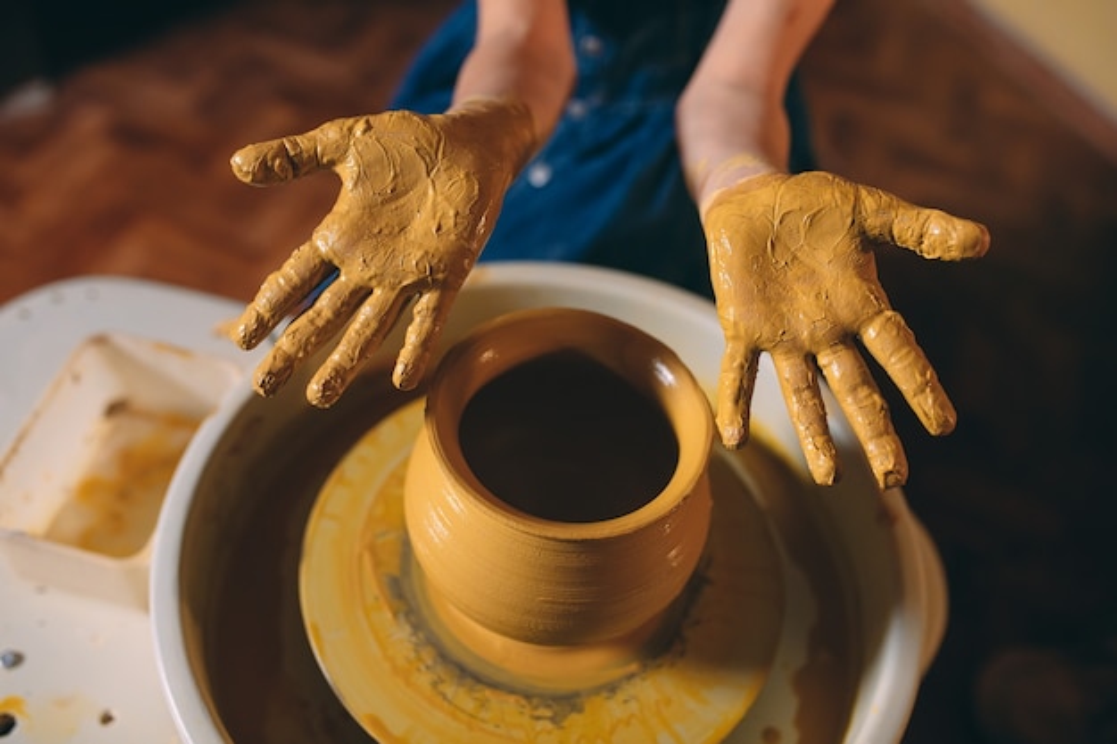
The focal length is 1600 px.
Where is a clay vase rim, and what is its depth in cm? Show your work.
Pixel: (600, 347)
Edges: (432, 375), (711, 436)
Apparent span = √((711 − 432)² + (436 − 375)²) = 286 px
Actual span ≈ 16.1 cm
Depth = focal length × actual span / apparent span = 1600 × 16.1 / 286 = 90.1 cm
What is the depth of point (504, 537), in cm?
83.6
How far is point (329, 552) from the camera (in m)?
0.955
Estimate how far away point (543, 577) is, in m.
0.846
